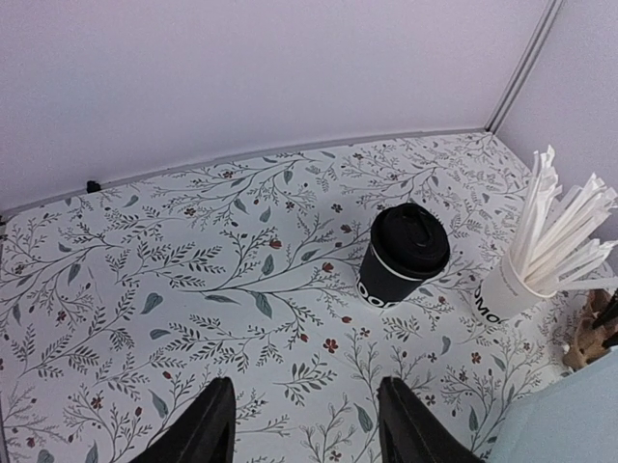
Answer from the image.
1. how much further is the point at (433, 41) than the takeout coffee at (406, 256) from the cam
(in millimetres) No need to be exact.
224 mm
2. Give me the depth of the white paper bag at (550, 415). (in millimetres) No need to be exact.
232 mm
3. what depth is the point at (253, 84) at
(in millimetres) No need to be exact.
456 mm
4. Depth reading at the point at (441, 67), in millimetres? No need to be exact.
587 mm
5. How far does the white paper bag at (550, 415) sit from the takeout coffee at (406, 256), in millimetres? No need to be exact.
236 mm
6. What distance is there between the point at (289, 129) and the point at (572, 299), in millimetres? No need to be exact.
610 mm
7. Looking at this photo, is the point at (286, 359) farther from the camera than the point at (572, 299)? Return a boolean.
false
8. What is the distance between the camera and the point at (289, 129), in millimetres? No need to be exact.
557 mm
